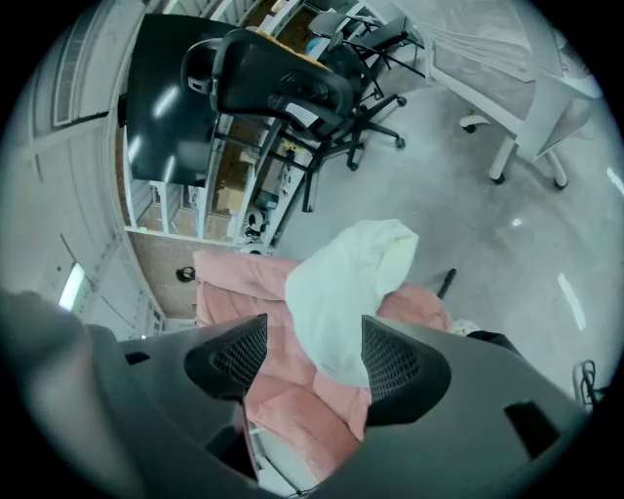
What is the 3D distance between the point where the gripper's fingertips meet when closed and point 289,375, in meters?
0.585

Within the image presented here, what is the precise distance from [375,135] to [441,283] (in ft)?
3.512

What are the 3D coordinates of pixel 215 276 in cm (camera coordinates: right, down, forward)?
(-34.2, 10.5, 46.5)

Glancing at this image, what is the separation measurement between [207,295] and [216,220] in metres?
2.042

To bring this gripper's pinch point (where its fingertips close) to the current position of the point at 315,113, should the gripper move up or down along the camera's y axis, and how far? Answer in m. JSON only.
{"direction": "up", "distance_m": 0.727}

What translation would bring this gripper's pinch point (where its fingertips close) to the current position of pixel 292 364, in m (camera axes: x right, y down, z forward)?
(-0.073, 0.408, 0.381)

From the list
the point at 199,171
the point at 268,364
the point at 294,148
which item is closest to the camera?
the point at 268,364

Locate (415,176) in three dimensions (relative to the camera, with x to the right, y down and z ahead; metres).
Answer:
(0.587, -0.398, 0.690)

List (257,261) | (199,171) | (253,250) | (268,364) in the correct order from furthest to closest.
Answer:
(253,250) > (199,171) > (268,364) > (257,261)

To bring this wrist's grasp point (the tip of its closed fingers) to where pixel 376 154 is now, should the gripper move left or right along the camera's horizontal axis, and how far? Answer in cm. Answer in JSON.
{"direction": "right", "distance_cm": 46.4}

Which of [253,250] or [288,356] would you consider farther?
[253,250]

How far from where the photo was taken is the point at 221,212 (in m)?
2.032

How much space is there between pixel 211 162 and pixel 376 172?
1.376 m

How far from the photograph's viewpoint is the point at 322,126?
2.236ft

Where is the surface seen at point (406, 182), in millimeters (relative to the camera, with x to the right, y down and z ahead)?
(548, -376, 738)

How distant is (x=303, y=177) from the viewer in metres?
1.568

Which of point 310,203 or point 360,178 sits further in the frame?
point 310,203

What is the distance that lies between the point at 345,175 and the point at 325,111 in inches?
23.22

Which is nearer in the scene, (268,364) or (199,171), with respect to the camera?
(268,364)

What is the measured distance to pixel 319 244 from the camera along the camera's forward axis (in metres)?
1.331

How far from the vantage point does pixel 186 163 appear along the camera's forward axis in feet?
2.892

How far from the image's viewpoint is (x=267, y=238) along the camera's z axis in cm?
200.7

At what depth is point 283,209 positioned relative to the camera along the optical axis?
1.710 meters

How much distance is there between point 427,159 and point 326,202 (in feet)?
2.804

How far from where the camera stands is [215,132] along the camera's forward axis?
0.830 m

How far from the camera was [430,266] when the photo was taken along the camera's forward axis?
0.619 m

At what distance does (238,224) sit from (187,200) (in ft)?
3.280
